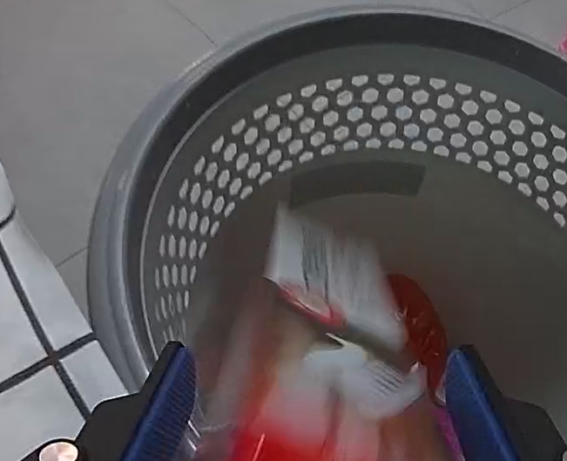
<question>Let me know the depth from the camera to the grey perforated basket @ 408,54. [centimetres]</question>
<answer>approx. 26.1 centimetres</answer>
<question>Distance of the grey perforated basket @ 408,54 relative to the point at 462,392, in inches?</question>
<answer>approx. 8.1 inches</answer>
